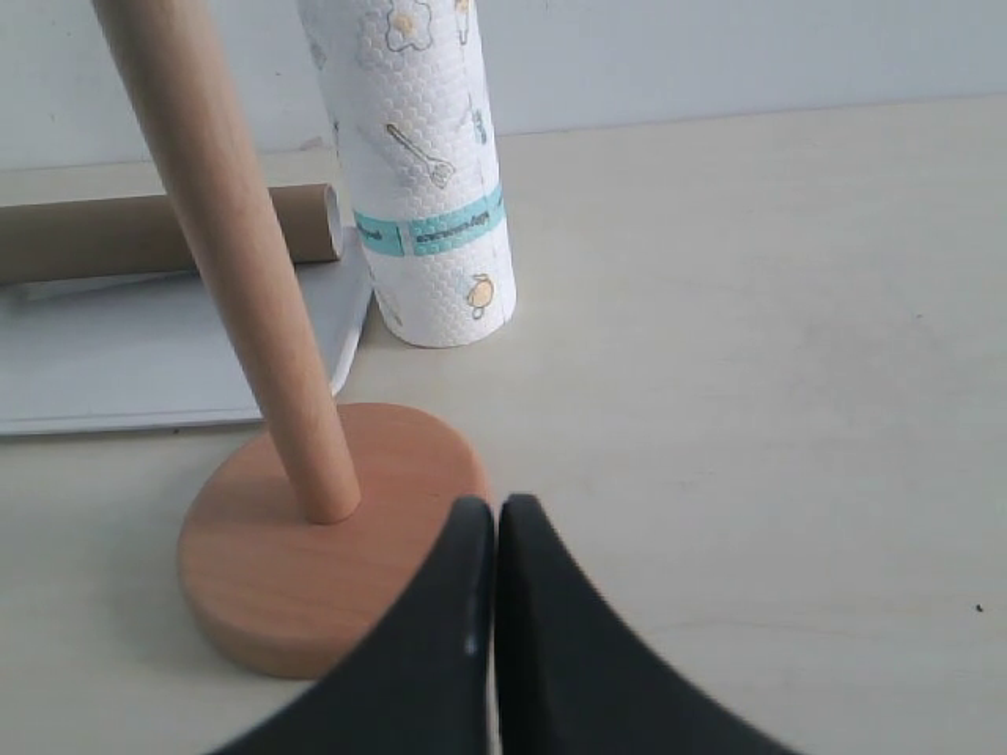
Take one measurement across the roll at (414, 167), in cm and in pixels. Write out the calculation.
True size ≈ 7.9 cm
Edge pixels: (343, 178), (497, 156)
Size in pixels = √((497 - 343)² + (178 - 156)²) = 156 px
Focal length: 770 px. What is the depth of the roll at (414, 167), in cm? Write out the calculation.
Distance = focal length · true size / size in pixels = 770 · 7.9 / 156 = 39.0 cm
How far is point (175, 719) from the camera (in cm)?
27.8
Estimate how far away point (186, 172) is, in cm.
21.0
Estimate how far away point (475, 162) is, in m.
0.386
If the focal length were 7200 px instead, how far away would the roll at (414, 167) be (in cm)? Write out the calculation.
Distance = focal length · true size / size in pixels = 7200 · 7.9 / 156 = 364.6 cm
